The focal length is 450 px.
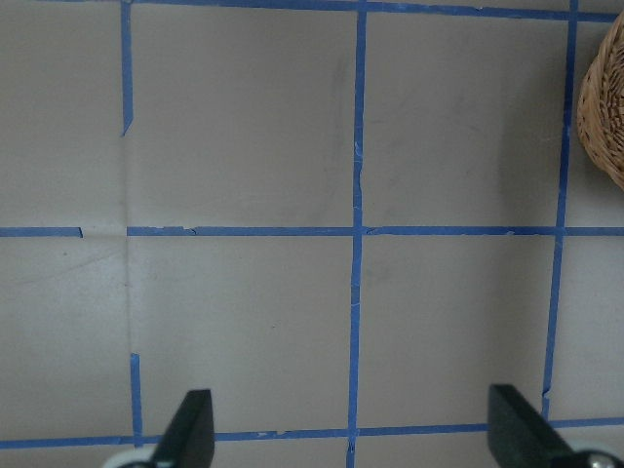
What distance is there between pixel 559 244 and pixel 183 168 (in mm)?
432

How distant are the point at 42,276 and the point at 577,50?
631 mm

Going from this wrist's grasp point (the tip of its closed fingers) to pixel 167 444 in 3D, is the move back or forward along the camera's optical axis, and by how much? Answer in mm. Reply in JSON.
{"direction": "back", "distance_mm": 47}

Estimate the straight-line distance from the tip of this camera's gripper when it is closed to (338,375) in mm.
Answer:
379

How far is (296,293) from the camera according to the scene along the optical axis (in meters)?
0.507

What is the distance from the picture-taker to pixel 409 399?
534mm

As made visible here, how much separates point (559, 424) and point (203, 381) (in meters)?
0.434

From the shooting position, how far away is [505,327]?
53.3 centimetres

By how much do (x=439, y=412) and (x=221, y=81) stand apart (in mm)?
450

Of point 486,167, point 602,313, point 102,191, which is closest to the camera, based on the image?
point 102,191

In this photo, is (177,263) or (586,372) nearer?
(177,263)

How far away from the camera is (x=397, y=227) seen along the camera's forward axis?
50.7cm

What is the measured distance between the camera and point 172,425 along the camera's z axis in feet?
0.402

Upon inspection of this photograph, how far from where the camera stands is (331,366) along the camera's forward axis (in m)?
0.522

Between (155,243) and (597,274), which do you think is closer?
(155,243)

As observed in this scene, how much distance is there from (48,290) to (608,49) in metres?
0.615

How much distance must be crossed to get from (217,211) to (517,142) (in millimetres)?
339

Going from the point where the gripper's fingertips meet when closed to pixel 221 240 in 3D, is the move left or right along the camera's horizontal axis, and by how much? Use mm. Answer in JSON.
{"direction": "left", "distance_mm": 112}

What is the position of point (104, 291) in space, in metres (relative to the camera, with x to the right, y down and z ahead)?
(-0.226, 0.062, 0.490)

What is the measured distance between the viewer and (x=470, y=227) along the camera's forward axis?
51.4 cm

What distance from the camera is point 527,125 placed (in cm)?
50.4

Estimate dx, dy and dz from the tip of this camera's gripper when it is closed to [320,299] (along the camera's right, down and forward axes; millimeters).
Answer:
(-5, 16, 350)

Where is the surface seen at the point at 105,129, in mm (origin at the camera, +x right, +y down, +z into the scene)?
(-215, -108, 468)

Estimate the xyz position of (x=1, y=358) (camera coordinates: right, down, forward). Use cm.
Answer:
(-34.0, 13.5, 49.0)

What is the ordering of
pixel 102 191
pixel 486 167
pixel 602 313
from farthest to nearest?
pixel 602 313
pixel 486 167
pixel 102 191

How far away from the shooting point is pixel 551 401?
21.66 inches

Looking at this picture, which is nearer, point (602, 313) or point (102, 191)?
point (102, 191)
